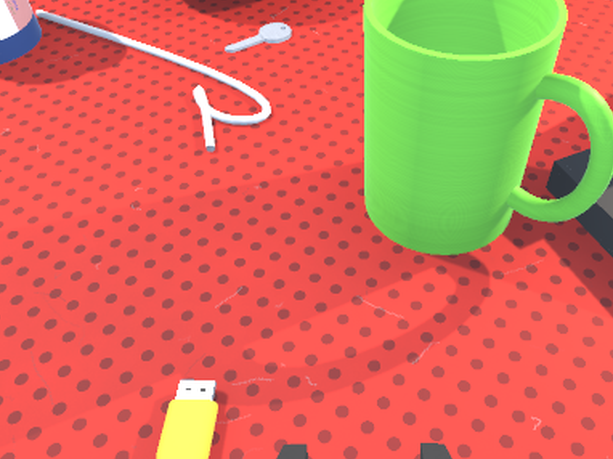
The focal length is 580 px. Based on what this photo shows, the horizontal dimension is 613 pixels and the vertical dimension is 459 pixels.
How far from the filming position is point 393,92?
21.9cm

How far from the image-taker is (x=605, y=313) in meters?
0.243

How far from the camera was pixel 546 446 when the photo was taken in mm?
207

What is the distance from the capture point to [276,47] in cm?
40.4

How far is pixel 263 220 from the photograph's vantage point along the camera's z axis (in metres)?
0.297

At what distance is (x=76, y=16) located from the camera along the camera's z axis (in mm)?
448

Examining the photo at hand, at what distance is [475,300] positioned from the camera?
0.831ft

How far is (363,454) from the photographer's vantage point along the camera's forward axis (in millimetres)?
213
